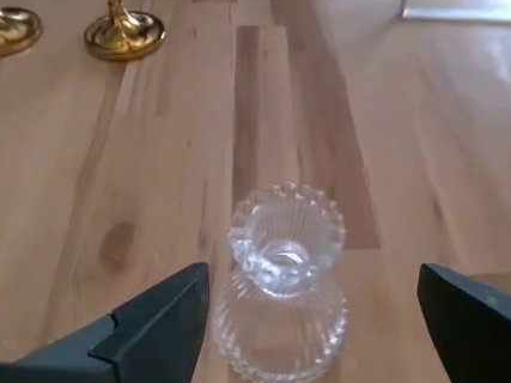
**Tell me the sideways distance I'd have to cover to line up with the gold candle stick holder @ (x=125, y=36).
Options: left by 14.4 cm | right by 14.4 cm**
left by 14.4 cm

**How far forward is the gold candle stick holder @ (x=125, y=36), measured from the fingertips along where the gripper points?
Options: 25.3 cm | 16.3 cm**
25.3 cm

